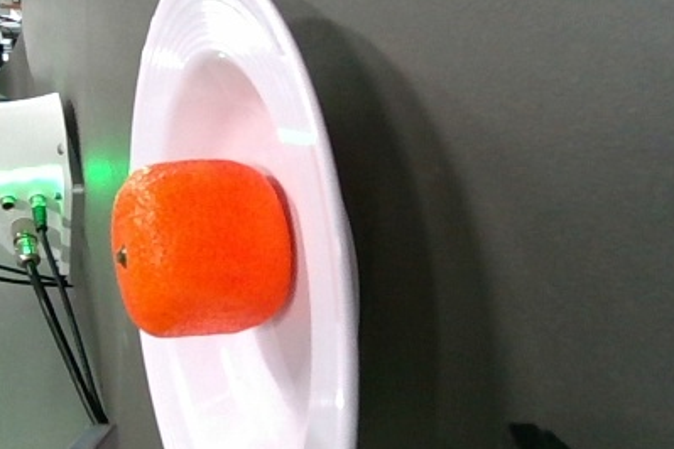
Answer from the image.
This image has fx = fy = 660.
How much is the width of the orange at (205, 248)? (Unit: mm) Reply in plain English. For the orange at (205, 248), the width is 60 mm.
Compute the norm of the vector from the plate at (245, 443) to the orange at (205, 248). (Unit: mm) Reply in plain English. Going straight from the plate at (245, 443) to the orange at (205, 248) covers 87 mm.
